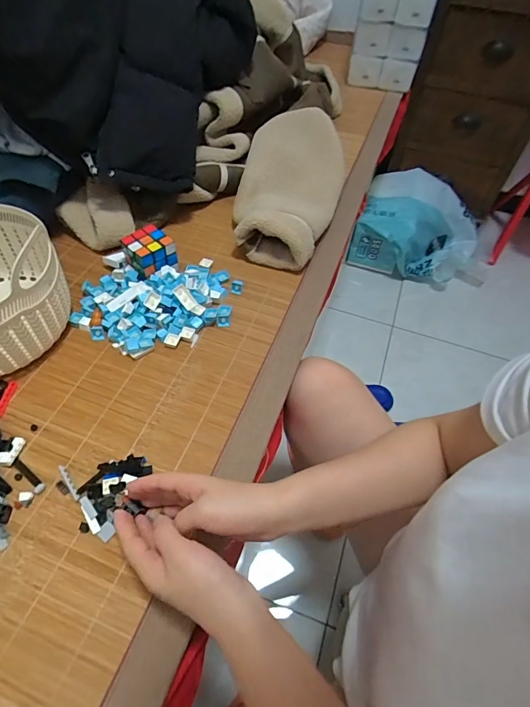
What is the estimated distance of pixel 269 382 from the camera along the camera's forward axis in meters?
0.522

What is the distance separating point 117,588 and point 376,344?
973 millimetres

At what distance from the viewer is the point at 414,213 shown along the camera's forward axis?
4.262 ft

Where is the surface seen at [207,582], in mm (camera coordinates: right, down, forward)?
(-45, 180, 309)

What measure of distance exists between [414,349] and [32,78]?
3.546 feet

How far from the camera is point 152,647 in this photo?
351 mm

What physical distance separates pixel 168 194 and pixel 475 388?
3.170ft

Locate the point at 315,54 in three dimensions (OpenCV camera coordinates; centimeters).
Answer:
(16.2, -96.7, 126.4)

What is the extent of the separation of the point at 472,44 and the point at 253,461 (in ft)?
4.255

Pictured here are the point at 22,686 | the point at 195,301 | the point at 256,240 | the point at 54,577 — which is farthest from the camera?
the point at 256,240

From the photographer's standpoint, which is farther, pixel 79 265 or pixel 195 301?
pixel 79 265

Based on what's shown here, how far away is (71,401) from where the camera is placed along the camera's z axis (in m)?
0.493

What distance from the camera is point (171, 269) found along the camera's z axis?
0.605 m

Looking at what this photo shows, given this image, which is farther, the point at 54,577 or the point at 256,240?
the point at 256,240

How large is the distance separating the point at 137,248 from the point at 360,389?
391 millimetres

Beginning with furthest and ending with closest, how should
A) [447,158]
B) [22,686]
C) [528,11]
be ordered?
[447,158], [528,11], [22,686]

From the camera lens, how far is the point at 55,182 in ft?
1.984

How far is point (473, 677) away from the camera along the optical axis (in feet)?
0.729

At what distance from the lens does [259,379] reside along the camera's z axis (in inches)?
20.58

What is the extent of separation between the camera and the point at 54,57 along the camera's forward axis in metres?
0.531

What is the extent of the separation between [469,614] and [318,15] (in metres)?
1.629

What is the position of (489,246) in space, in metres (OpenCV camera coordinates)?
(0.830, -0.397, 1.449)

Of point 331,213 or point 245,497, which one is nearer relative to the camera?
point 245,497
